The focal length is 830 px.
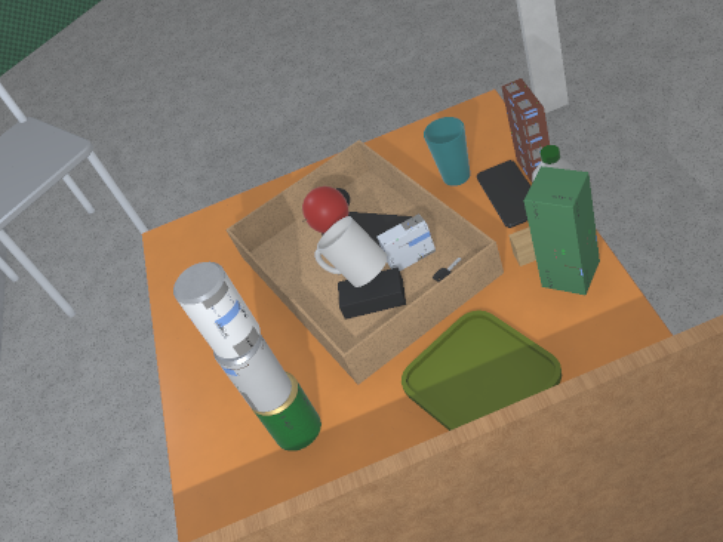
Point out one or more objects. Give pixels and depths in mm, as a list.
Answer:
- can [258, 376]: 1105 mm
- cup [449, 153]: 1448 mm
- box [406, 243]: 1379 mm

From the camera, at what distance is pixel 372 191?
5.141 feet

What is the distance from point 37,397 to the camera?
2.748 m

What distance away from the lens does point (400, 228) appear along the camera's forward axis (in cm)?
137.7

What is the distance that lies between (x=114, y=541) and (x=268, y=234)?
119.8 cm

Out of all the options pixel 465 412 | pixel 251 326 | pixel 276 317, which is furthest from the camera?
pixel 276 317

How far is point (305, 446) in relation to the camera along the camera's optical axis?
1.234 meters

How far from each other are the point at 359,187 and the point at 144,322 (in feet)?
4.850

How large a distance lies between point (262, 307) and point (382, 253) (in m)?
0.251

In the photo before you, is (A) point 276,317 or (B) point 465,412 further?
(A) point 276,317

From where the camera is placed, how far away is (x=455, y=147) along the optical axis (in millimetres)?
1441

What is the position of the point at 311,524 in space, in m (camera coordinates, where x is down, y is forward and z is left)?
(0.277, 0.914, 0.054)

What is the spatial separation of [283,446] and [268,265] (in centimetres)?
39.3

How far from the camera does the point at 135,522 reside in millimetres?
2323

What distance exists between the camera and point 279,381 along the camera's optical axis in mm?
1139

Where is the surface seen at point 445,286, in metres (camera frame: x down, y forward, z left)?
(0.024, 1.280, -0.130)

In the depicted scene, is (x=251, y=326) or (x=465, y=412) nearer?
(x=251, y=326)

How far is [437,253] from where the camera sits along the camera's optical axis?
4.637 ft
